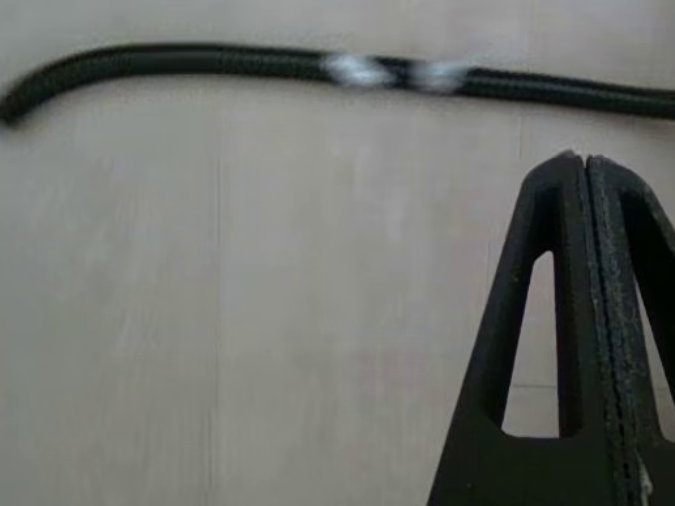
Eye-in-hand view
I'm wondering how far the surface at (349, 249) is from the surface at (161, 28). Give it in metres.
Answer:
Approximately 0.192 metres.
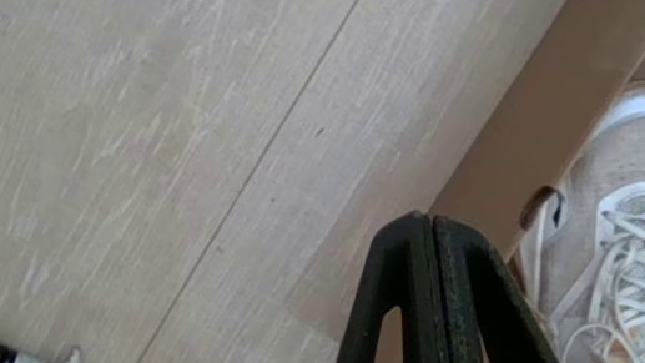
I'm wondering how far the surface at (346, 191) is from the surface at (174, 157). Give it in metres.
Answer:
Approximately 0.117 metres.
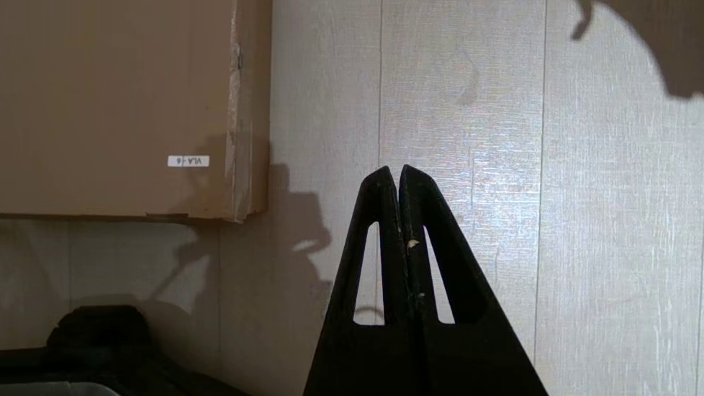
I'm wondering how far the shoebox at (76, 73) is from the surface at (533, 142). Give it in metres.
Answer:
Approximately 0.523 metres.
